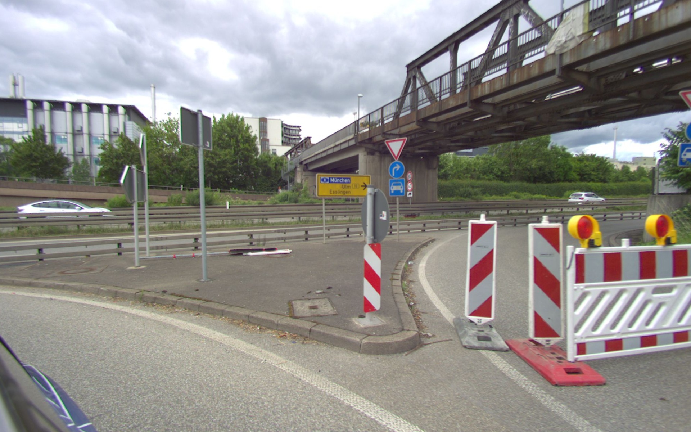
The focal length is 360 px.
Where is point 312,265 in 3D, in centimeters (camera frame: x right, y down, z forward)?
(-61, 107, 778)

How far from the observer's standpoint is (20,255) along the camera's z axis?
10971 mm

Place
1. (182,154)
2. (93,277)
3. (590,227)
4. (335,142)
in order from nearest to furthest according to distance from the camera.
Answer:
1. (93,277)
2. (590,227)
3. (335,142)
4. (182,154)

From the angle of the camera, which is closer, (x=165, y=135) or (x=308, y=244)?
(x=308, y=244)

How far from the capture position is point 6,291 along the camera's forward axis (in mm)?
6609

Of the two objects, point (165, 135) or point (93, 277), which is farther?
point (165, 135)

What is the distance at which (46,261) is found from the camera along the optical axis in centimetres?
934

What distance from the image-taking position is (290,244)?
12.0 m

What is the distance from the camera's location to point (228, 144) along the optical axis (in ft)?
173

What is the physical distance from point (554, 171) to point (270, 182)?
6283 centimetres

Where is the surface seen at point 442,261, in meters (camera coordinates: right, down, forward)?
(2.58, 1.15, 9.03)

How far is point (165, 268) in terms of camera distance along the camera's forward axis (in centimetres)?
769

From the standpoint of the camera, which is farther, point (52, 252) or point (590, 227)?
point (590, 227)

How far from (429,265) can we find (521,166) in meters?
77.1

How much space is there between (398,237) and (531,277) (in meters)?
7.89

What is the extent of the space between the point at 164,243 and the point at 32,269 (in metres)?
5.20

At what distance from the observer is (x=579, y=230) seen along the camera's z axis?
1762cm

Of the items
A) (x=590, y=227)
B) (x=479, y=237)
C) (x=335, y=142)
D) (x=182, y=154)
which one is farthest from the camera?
(x=182, y=154)

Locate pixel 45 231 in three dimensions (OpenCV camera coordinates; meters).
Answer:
(-12.04, 0.66, 14.69)

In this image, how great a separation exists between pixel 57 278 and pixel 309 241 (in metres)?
8.04

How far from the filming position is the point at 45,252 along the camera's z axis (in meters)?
11.4

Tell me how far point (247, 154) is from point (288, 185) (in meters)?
7.40

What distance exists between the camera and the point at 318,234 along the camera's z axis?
45.7 ft
